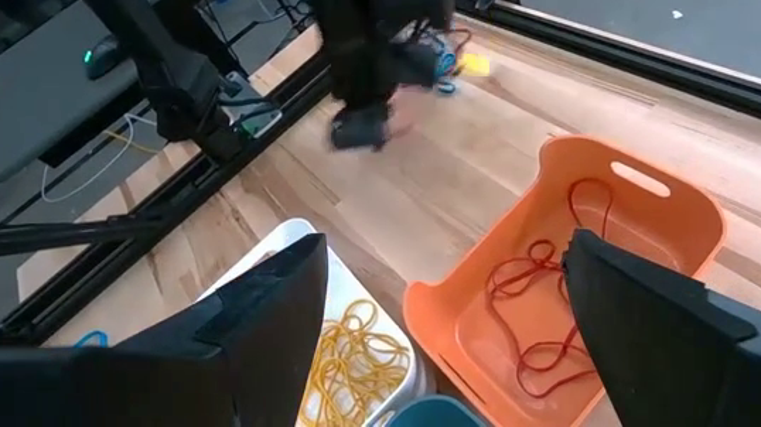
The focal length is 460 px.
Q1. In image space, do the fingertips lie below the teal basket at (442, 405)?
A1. No.

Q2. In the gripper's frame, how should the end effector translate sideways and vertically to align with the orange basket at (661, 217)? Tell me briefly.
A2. It's 0.185 m to the right and 0.102 m down.

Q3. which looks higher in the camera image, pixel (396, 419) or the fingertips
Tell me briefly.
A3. In the camera image, the fingertips appear higher than pixel (396, 419).

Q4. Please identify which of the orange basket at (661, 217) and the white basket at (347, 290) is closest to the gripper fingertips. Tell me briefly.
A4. Should be the orange basket.

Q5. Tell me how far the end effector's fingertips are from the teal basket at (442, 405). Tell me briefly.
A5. Around 0.223 m to the teal basket at (442, 405).

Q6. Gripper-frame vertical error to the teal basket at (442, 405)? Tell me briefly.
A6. Move 0.184 m down.

